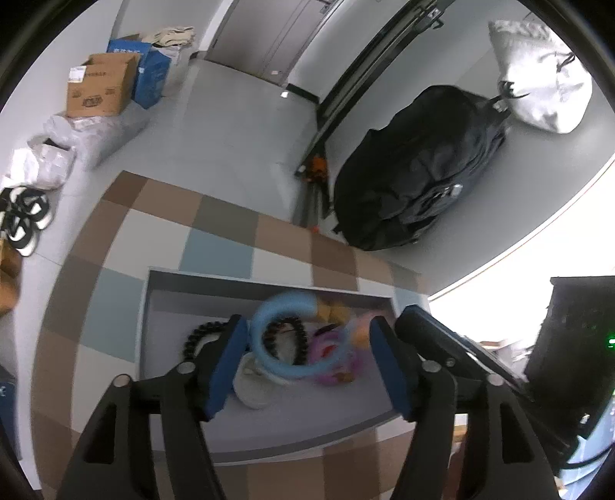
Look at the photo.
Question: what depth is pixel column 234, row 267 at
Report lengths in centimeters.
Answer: I'd estimate 20.3 cm.

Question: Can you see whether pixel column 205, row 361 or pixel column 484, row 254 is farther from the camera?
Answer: I'd go with pixel column 484, row 254.

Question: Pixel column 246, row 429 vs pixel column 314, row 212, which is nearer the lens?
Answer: It looks like pixel column 246, row 429 is nearer.

